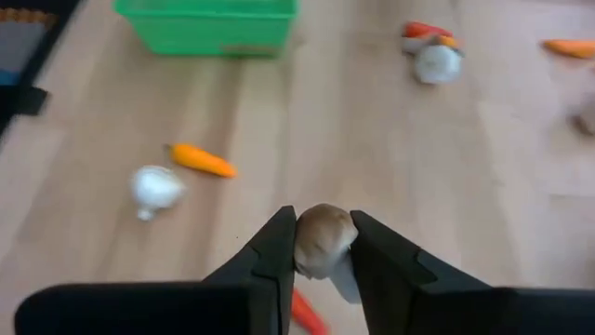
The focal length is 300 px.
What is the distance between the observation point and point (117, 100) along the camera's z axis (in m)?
0.270

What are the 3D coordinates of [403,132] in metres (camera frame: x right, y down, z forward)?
(0.096, -0.033, 0.279)

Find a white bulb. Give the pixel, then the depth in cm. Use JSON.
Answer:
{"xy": [153, 188], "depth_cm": 20.8}

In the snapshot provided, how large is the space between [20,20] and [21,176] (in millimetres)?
182

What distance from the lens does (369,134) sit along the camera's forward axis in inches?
10.82

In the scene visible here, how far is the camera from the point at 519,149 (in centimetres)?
28.1

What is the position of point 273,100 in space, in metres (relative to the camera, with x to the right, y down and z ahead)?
(-0.025, -0.065, 0.284)

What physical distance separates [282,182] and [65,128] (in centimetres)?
19.1

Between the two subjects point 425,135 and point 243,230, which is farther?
point 425,135

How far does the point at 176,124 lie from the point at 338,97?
152 millimetres

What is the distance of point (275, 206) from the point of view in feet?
0.782

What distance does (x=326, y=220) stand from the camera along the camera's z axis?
3.59 inches

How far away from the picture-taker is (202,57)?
0.986 feet

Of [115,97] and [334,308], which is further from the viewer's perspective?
[115,97]

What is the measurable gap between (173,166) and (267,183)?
7.9 cm

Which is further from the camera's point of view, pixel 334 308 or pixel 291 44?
pixel 291 44

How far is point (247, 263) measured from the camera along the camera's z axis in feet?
0.212

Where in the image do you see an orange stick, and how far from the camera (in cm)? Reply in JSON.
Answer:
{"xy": [200, 160], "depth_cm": 23.8}

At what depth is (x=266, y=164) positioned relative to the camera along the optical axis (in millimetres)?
254
